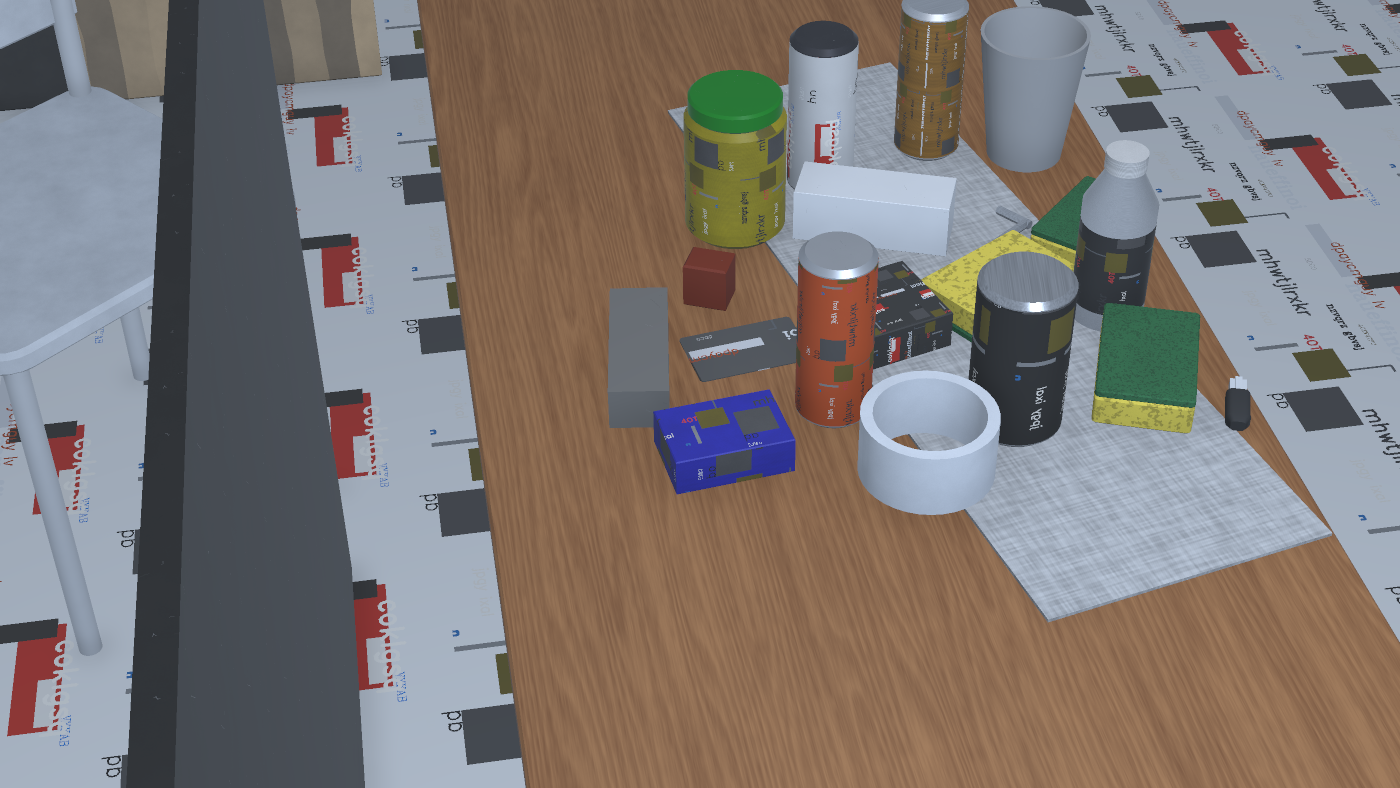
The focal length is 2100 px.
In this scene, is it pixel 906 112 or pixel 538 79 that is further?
pixel 538 79

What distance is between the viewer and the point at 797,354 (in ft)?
4.719

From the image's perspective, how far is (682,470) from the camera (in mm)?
1392

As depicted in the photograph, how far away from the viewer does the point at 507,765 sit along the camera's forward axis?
2.400 metres

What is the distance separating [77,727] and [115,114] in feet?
2.502

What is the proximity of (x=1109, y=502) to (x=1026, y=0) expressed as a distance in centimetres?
255.5

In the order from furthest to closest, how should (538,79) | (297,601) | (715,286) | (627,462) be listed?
(538,79) → (297,601) → (715,286) → (627,462)

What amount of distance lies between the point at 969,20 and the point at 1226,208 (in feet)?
4.863

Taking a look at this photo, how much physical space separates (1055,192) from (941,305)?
22.7 centimetres

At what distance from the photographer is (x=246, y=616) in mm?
1264

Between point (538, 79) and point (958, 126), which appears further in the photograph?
point (538, 79)

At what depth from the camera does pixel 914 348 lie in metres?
1.509

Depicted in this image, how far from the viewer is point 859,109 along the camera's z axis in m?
1.783

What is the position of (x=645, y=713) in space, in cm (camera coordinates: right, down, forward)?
(-3.2, 19.0, 125.2)

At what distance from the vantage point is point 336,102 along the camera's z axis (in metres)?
3.547

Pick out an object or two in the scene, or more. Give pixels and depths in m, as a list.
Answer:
- sponge [1147, 368]: 1.454 m

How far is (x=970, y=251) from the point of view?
5.307ft

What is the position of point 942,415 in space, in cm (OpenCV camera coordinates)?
(16.6, 1.5, 143.6)
